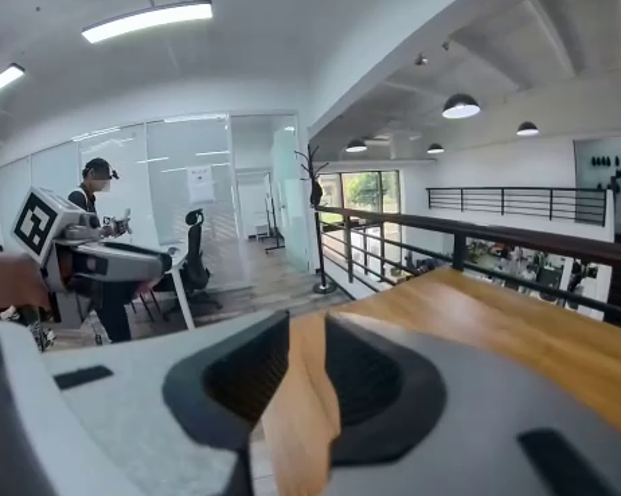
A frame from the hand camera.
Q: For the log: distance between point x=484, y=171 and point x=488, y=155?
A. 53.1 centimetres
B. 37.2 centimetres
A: A. 53.1 centimetres
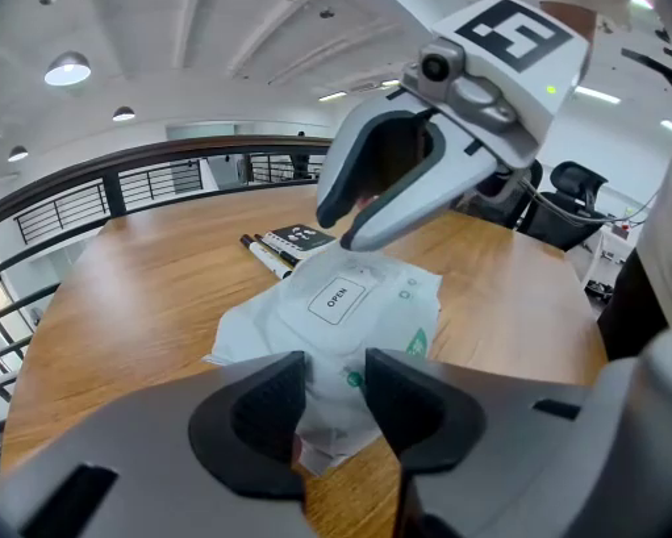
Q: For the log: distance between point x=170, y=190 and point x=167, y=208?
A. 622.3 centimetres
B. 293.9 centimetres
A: A. 622.3 centimetres
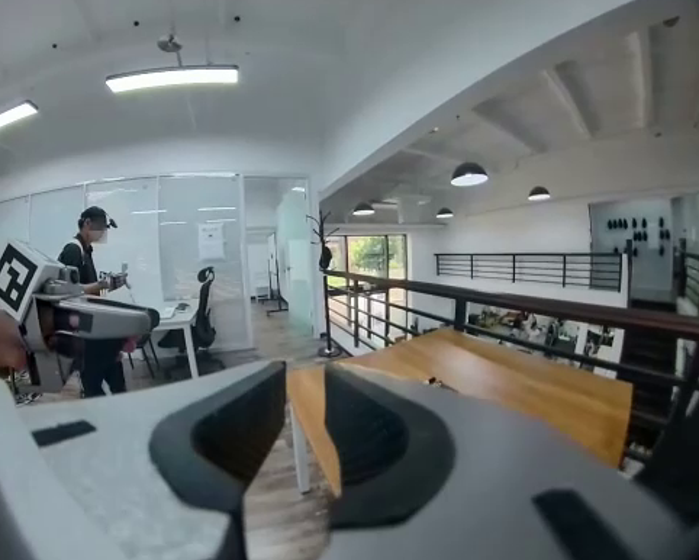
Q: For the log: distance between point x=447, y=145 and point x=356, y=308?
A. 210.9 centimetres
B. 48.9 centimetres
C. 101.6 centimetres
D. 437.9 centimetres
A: D. 437.9 centimetres
